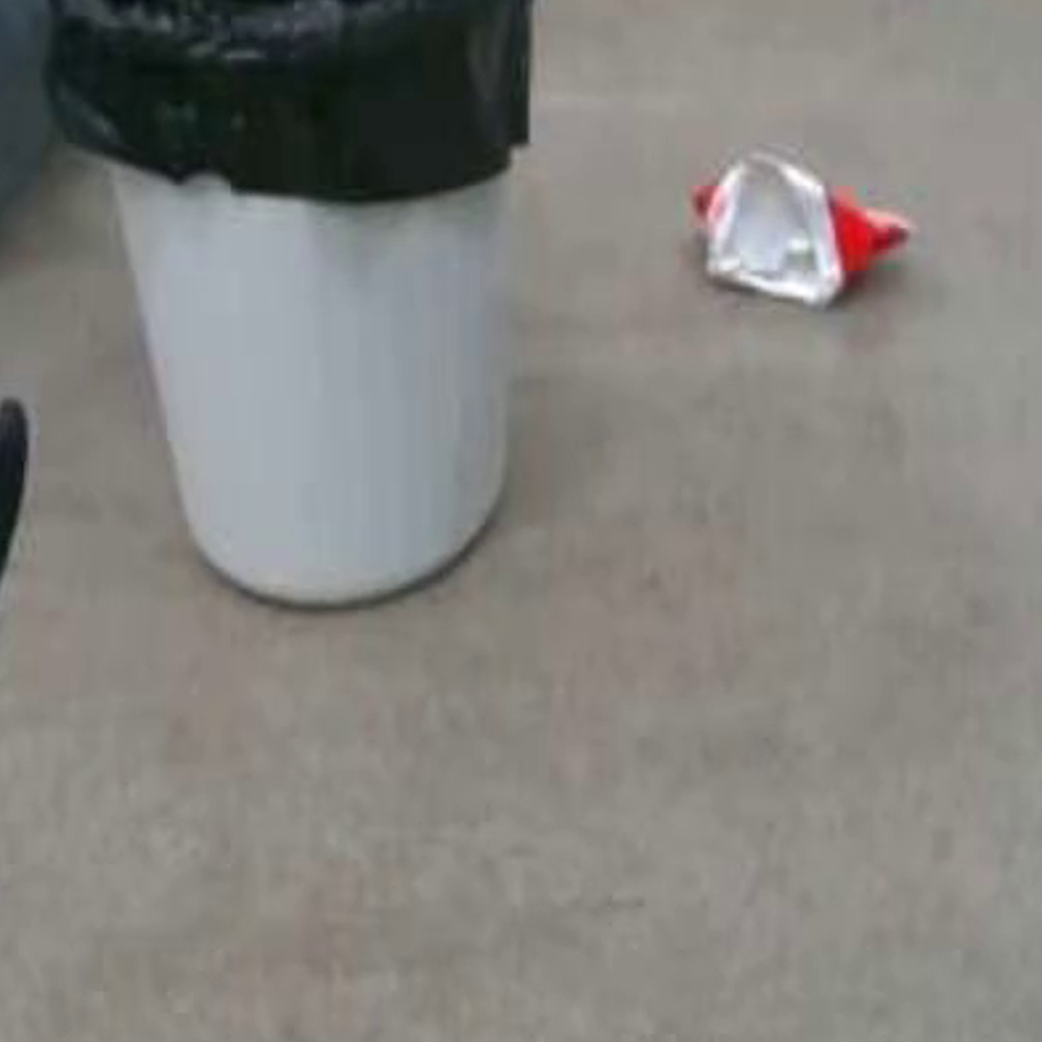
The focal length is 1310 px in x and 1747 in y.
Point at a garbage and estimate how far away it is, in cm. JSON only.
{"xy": [780, 231], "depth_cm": 92.5}
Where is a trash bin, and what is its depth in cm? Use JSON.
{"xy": [285, 27], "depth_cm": 57.2}
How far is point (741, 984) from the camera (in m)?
0.520
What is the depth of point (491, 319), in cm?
70.4
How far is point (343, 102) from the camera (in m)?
0.586
